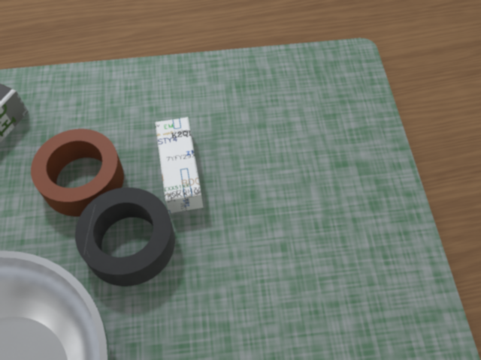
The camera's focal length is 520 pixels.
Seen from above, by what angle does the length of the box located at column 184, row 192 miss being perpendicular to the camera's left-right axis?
10 degrees
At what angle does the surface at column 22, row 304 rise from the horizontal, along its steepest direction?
27 degrees
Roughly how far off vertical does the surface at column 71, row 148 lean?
0 degrees
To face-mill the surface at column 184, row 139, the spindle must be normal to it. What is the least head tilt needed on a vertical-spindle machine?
0 degrees
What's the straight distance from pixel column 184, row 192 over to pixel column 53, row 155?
0.082 m
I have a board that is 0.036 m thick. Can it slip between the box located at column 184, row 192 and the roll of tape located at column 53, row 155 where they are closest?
No
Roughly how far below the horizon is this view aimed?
60 degrees
